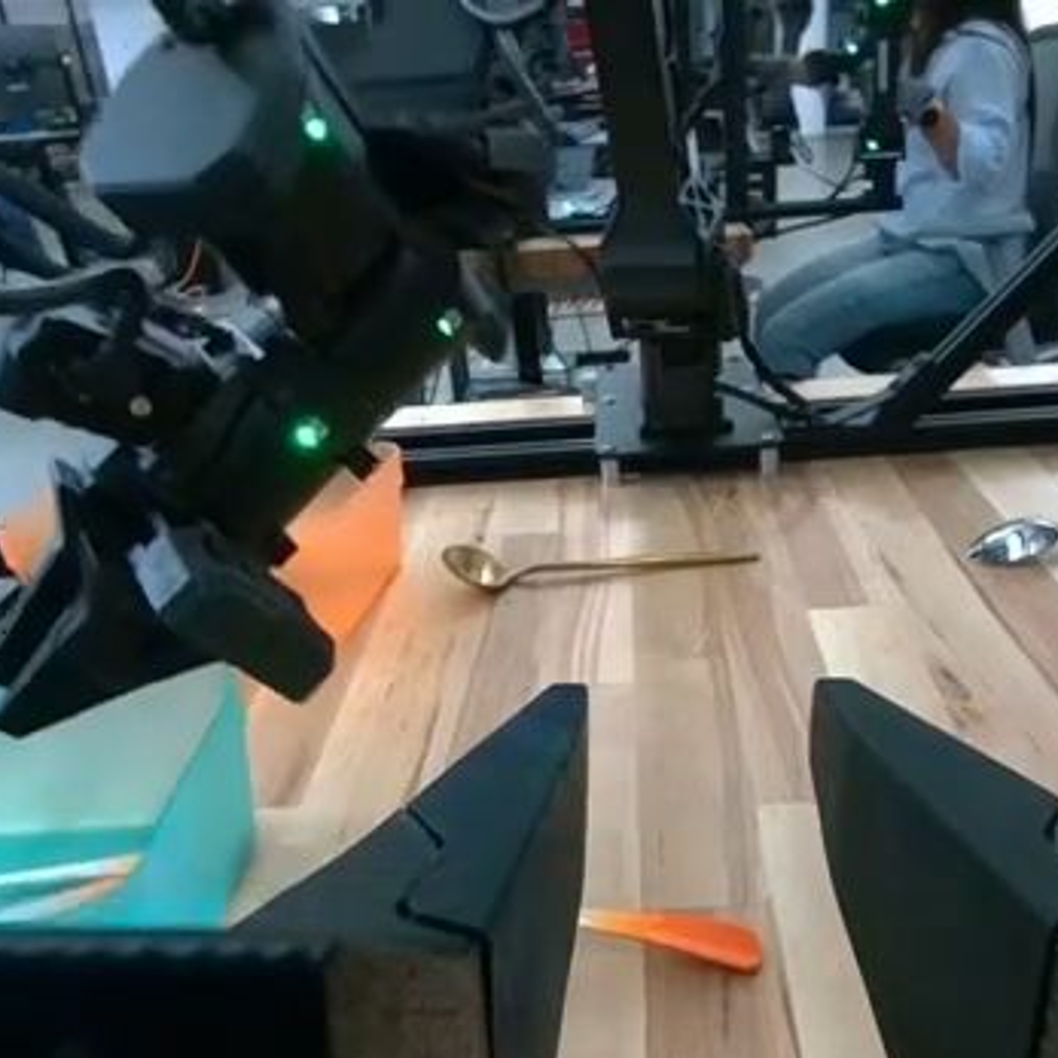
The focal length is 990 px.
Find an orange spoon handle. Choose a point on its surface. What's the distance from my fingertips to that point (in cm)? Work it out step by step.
Where the fingertips would meet: at (714, 730), depth ≈ 11.0 cm
Orange spoon handle: at (714, 940), depth ≈ 30.8 cm
Forward = object depth - fingertip depth = 30.8 - 11.0 = 19.8 cm
Right of the fingertips ≈ 1.9 cm
Down from the fingertips ≈ 10.0 cm
Total distance = sqrt(forward^2 + right^2 + down^2) = sqrt(19.8^2 + 1.9^2 + 10.0^2) = 22.3 cm
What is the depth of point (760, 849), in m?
0.349
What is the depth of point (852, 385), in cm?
74.6
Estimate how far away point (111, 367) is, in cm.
28.0
